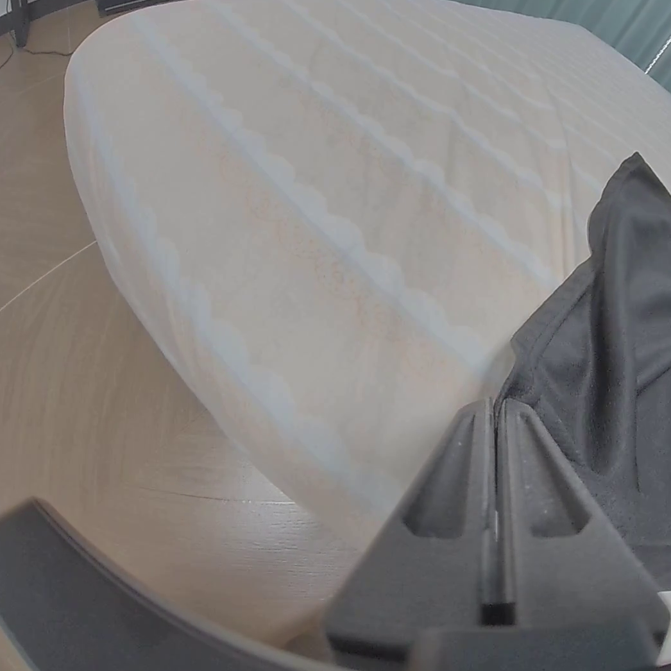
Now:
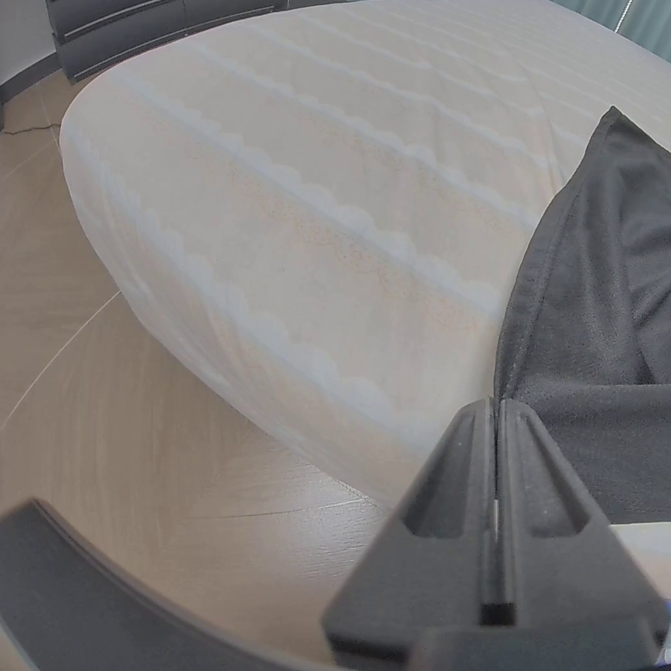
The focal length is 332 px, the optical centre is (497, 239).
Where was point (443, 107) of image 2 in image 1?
[463, 123]
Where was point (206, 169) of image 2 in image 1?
[197, 145]
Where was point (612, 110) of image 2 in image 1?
[635, 156]
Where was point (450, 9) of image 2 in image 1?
[489, 21]
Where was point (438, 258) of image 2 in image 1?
[427, 295]
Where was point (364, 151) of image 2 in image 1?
[369, 157]
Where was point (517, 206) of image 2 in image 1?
[522, 247]
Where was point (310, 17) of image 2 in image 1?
[345, 1]
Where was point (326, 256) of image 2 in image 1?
[305, 272]
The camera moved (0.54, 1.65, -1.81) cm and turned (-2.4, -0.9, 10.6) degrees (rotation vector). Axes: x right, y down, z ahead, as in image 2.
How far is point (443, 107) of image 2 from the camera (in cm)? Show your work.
Match in image 1: (463, 123)
Lens distortion: small
Without the rotation = (463, 123) rotated by (2.4, 0.9, -10.6) degrees = (445, 115)
Disparity in y = 115 - 107 = 8 px, too small to triangulate
Depth ≈ 29.3 cm
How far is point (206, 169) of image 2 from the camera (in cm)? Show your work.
Match in image 1: (197, 145)
Lens distortion: too large to triangulate
Depth ≈ 16.8 cm
